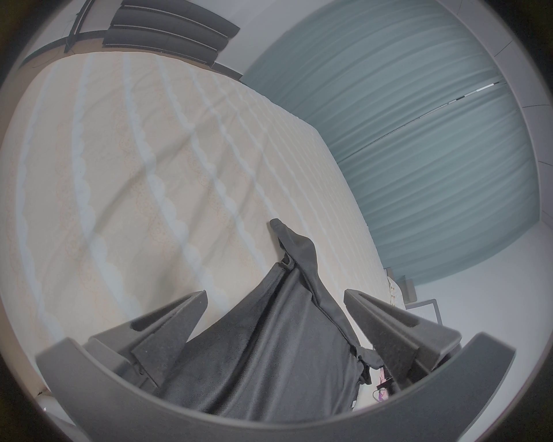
Of pixel (269, 329) and pixel (359, 124), the lower depth value goes to pixel (269, 329).
Seen from the camera, of pixel (209, 228) and pixel (314, 297) the further one is pixel (314, 297).
When pixel (396, 116) and pixel (275, 314) are compared by camera distance, the farther is pixel (396, 116).
